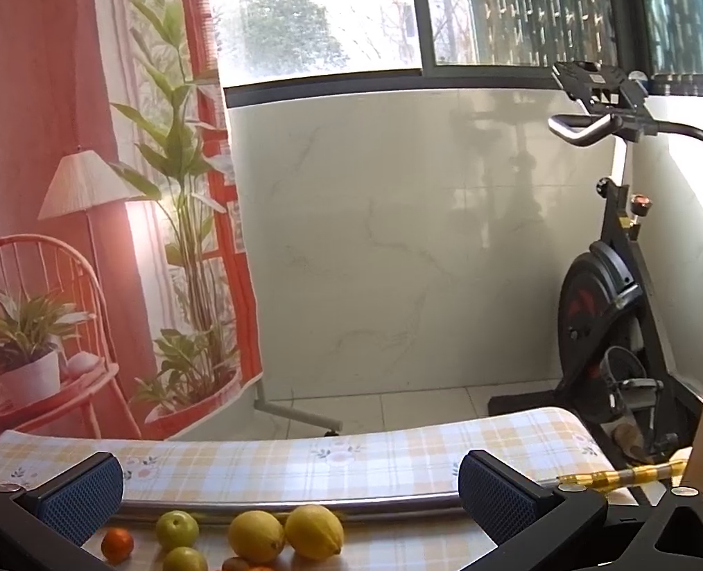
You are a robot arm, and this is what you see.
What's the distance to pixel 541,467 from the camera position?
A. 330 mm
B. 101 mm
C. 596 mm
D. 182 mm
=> C
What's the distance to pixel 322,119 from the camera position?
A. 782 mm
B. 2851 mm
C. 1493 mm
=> C
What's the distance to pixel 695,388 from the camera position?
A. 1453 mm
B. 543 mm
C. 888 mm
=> C
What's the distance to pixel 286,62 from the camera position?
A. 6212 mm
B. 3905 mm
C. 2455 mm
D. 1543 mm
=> D
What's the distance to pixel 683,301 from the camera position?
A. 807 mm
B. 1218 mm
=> B
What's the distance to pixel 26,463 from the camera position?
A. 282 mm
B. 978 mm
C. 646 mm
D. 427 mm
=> C
